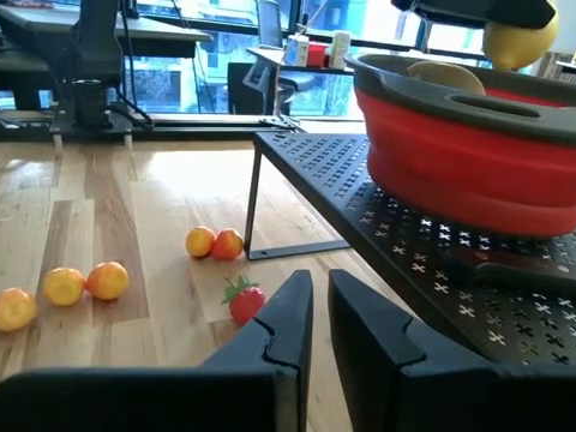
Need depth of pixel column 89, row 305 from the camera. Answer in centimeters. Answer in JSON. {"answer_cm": 32.5}
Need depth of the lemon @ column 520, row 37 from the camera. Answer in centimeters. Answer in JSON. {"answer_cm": 25.0}
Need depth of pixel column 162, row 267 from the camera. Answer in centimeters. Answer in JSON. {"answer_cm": 38.4}
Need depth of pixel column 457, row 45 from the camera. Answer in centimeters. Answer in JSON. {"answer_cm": 417.5}
